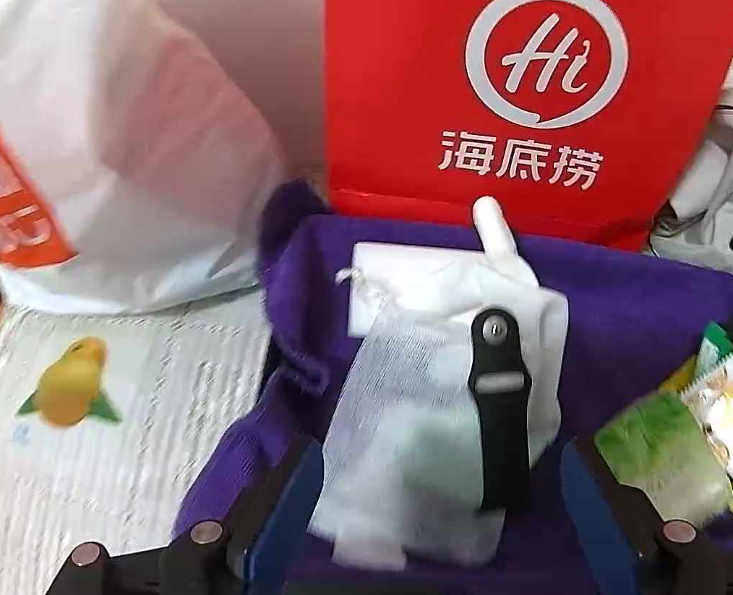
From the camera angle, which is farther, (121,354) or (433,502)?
(121,354)

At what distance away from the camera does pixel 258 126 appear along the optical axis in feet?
0.808

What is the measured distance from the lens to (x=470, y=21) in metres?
0.180

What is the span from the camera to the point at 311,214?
0.279 metres

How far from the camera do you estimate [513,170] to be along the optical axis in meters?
0.242

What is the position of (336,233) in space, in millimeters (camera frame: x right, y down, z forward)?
(-19, -40, 275)

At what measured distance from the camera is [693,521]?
15.5 centimetres

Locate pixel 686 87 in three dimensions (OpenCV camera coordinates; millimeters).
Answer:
(171, -124, 181)

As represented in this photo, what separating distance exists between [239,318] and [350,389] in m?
0.112

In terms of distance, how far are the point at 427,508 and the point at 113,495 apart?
0.169 meters

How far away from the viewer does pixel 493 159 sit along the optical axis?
0.783 feet

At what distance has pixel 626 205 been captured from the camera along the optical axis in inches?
9.81

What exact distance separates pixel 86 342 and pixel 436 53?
273 millimetres

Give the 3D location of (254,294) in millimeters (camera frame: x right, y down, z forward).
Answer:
(-73, -3, 285)

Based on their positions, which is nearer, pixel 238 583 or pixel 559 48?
pixel 238 583

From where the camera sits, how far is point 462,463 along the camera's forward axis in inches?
7.25

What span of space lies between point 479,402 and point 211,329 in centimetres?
17.1

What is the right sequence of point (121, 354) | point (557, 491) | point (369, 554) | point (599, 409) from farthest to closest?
point (121, 354), point (599, 409), point (557, 491), point (369, 554)

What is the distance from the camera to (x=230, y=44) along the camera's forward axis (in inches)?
11.51

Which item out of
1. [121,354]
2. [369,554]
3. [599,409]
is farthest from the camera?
[121,354]

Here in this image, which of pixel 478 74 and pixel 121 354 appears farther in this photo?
pixel 121 354

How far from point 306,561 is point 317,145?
294 mm

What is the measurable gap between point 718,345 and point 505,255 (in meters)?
0.152
